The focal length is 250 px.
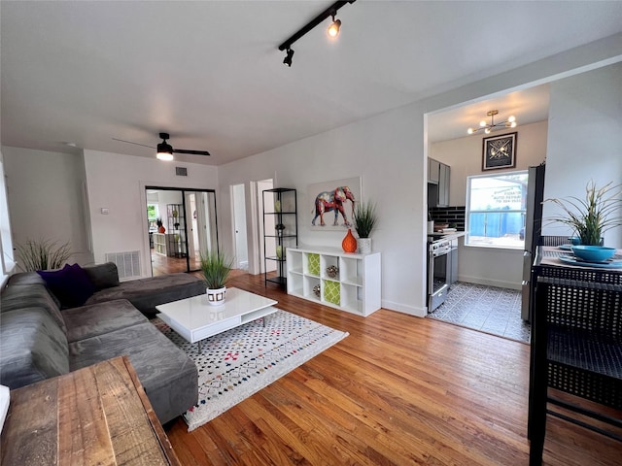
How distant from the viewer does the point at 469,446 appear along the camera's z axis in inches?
55.9

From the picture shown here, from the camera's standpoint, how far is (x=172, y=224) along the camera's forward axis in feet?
20.5

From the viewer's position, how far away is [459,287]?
13.9 ft

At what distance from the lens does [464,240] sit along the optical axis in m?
4.64

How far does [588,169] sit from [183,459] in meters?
3.95

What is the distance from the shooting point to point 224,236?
6.14m

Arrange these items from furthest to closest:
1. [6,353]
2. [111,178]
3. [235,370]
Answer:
[111,178], [235,370], [6,353]

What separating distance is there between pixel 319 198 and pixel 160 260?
5446 millimetres

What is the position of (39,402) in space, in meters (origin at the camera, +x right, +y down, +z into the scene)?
(-0.89, 0.55, 0.83)

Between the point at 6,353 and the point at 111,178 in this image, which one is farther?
the point at 111,178

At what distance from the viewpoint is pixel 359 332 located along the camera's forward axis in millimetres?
2756

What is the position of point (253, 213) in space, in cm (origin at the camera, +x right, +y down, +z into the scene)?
(-123, -43, 541)

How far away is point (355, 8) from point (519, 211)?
417cm

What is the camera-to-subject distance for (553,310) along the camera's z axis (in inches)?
50.8

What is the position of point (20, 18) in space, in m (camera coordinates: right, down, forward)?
(-1.76, -1.30, 1.54)

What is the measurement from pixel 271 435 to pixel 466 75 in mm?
3314

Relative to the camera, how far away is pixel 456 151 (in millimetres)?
4578

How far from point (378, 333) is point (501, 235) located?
3.15 m

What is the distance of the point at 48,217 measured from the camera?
4602 millimetres

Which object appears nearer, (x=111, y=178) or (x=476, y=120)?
(x=476, y=120)

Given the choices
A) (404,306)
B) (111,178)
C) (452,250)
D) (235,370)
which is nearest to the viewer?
(235,370)

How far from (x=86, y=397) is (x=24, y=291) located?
194 centimetres

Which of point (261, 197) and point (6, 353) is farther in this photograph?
point (261, 197)
